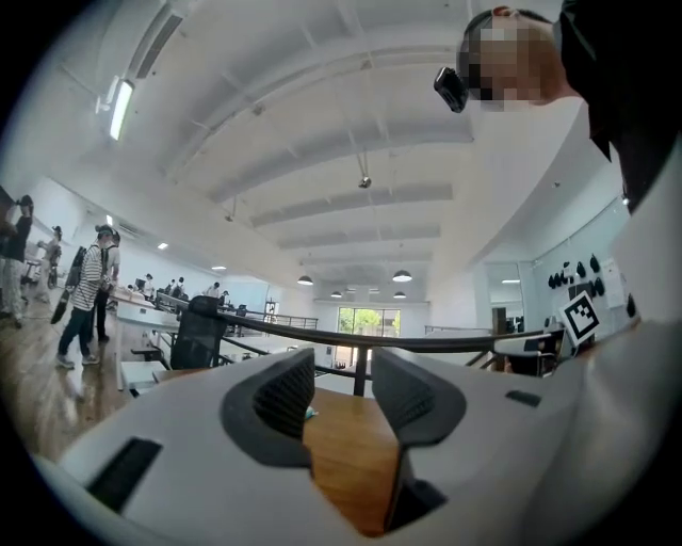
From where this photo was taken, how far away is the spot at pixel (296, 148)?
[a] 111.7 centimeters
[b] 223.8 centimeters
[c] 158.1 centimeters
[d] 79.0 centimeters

[b] 223.8 centimeters

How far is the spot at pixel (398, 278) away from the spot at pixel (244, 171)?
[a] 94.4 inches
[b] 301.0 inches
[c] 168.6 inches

[c] 168.6 inches

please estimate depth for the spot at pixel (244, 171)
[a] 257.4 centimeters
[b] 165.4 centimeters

[a] 257.4 centimeters

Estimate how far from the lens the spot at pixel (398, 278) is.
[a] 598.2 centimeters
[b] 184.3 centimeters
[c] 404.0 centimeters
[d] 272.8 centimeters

[c] 404.0 centimeters

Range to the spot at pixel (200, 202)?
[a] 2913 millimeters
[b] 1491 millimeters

[a] 2913 millimeters

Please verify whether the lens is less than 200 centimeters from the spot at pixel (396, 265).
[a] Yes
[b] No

[b] No

